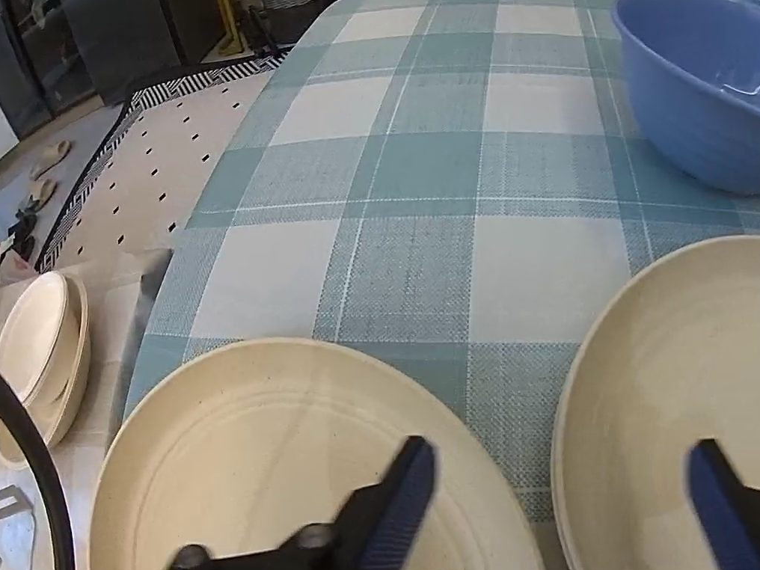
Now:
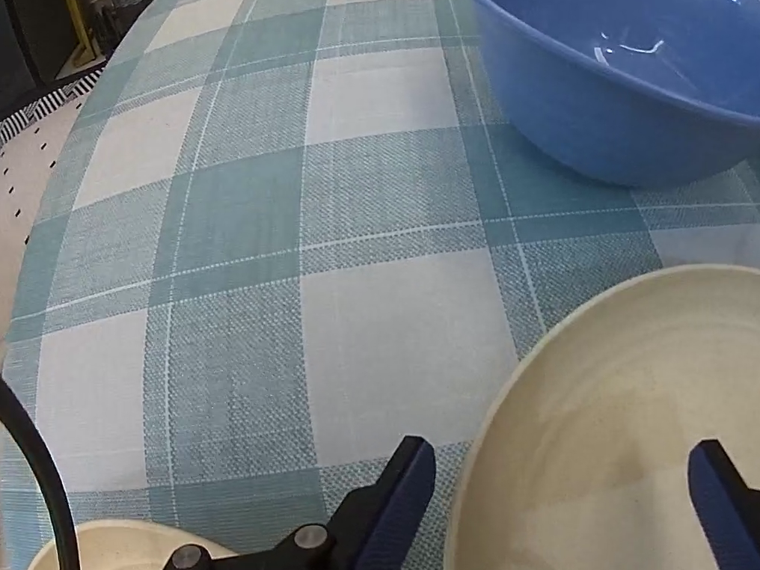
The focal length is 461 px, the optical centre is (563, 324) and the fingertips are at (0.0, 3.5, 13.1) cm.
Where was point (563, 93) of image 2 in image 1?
[682, 107]
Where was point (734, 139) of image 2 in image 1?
out of view
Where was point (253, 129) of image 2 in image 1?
[439, 113]
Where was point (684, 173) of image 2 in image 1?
out of view
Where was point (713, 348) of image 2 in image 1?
out of view
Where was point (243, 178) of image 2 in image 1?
[431, 145]
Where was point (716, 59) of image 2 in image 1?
out of view
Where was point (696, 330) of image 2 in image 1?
out of view
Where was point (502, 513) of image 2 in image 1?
[600, 411]
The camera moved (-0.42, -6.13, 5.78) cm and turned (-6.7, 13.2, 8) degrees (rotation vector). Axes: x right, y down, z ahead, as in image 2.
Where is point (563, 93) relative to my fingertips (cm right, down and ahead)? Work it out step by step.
In image 1: (682, 107)
Lens distortion: too large to triangulate
Estimated depth ≈ 15.8 cm
Right of the camera ≈ 0.0 cm
Down from the camera ≈ -8.7 cm
Offset = (right, down, depth) − fingertips = (0.0, -8.7, 15.8) − (0.0, 3.5, 13.1) = (0.0, -12.2, 2.7) cm
Between the fingers? no
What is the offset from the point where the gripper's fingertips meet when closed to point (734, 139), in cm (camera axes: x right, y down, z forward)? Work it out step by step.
In image 1: out of view, so can't triangulate
Estimated depth ≈ 16.0 cm
Right of the camera ≈ 6.7 cm
Down from the camera ≈ -7.2 cm
Offset = (right, down, depth) − fingertips = (6.7, -7.2, 16.0) − (0.0, 3.5, 13.1) = (6.7, -10.7, 2.9) cm
Between the fingers? no
